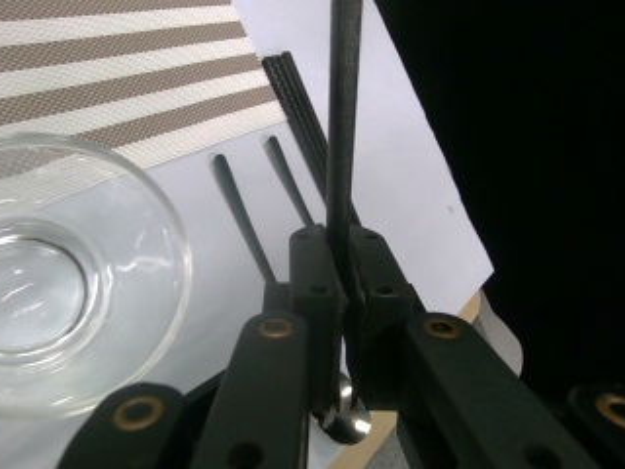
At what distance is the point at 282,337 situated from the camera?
71 millimetres

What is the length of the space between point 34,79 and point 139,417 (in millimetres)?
193

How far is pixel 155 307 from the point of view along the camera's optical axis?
20.4 centimetres

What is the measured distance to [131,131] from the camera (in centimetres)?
21.3

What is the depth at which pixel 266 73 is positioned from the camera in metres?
0.28

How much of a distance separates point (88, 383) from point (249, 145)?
0.520ft

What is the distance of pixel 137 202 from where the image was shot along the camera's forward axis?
8.21 inches

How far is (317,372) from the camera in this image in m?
0.08

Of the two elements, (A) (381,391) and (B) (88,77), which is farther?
(B) (88,77)

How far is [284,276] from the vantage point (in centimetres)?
26.0

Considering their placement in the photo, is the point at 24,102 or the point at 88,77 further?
the point at 88,77

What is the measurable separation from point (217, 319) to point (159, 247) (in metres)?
0.05

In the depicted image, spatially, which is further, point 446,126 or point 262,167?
point 446,126

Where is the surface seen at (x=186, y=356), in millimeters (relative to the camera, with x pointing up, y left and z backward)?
(-62, 64, -210)

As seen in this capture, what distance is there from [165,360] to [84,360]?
0.04 meters

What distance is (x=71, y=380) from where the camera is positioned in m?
0.17

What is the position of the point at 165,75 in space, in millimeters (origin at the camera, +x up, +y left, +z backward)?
(90, 83, -233)

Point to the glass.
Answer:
(24, 280)
